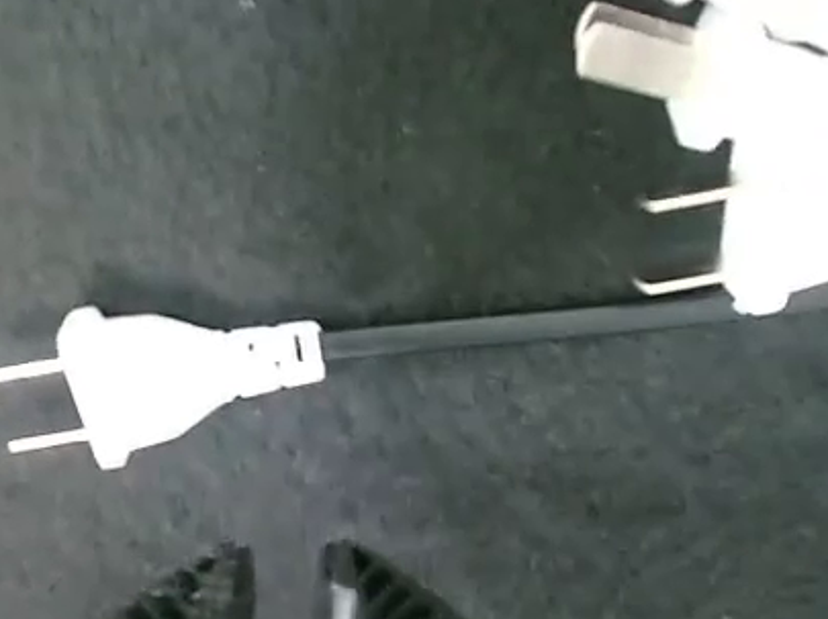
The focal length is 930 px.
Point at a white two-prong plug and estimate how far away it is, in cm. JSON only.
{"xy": [170, 366], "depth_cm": 15.3}
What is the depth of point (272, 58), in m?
0.13
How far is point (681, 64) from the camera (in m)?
0.12
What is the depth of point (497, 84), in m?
0.13
